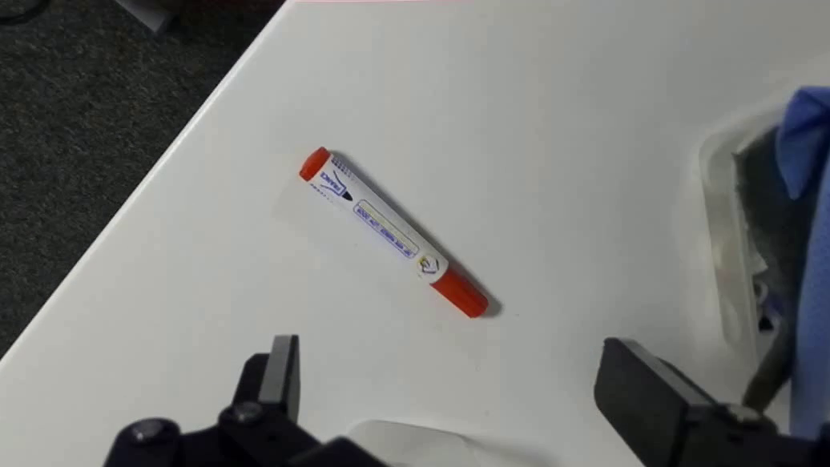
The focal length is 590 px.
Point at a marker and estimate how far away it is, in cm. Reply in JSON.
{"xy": [326, 173], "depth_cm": 31.2}
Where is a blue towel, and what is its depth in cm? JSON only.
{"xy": [817, 130], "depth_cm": 26.8}
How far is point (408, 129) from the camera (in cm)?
30.9
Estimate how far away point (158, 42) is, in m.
1.100
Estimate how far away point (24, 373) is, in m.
0.349
